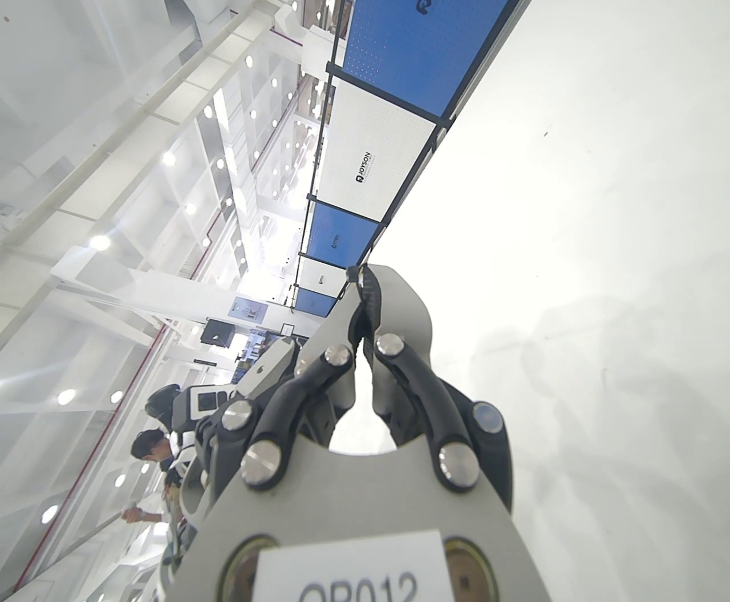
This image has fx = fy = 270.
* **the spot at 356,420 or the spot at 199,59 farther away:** spot at 199,59
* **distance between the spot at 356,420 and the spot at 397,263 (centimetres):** 27.4
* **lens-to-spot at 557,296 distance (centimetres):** 15.0
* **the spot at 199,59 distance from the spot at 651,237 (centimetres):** 881.5
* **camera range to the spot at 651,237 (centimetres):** 11.4
